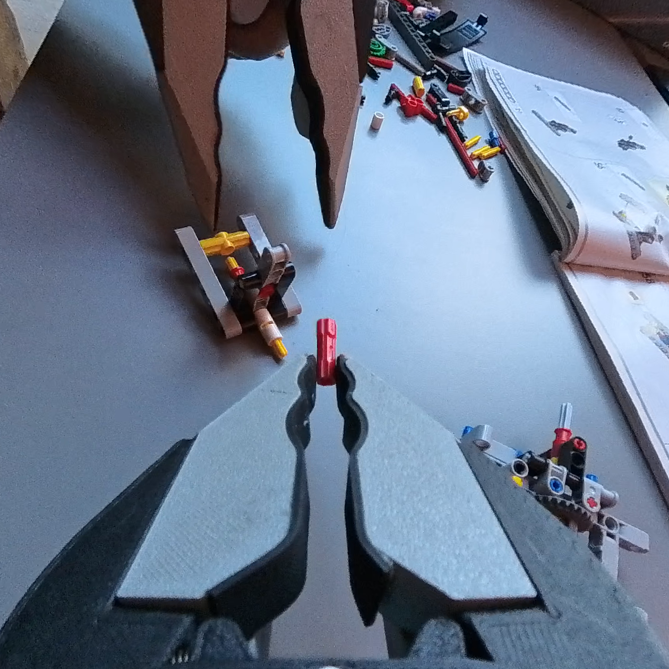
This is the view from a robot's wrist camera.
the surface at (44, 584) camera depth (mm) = 60
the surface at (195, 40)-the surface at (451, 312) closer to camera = surface at (195, 40)
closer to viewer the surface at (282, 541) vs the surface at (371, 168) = surface at (282, 541)
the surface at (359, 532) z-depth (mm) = 70
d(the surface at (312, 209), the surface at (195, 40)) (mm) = 96
